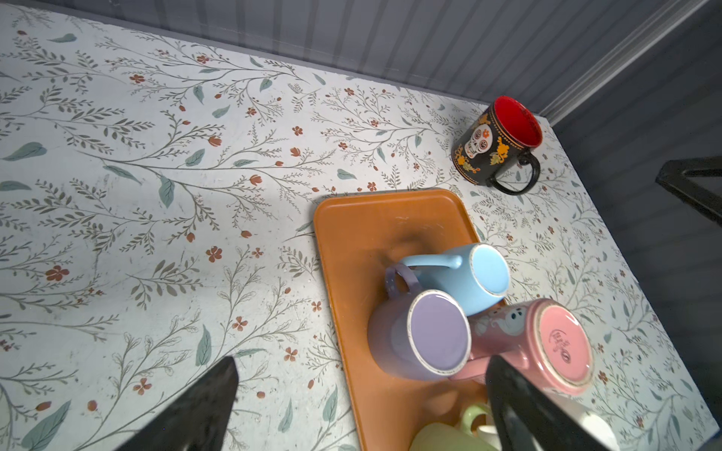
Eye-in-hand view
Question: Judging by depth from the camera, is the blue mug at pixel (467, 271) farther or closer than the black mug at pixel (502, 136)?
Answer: closer

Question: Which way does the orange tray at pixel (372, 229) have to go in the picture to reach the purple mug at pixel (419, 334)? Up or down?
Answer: down

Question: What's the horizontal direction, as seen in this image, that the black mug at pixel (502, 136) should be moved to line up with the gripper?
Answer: left

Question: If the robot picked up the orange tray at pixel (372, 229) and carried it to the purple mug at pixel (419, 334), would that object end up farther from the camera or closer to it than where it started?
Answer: closer

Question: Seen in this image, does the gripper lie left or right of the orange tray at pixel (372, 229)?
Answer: left

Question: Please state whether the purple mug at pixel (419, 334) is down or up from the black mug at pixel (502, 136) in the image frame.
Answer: down

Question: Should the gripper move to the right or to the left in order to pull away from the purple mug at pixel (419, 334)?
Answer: left

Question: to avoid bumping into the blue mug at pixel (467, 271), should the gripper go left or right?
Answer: left

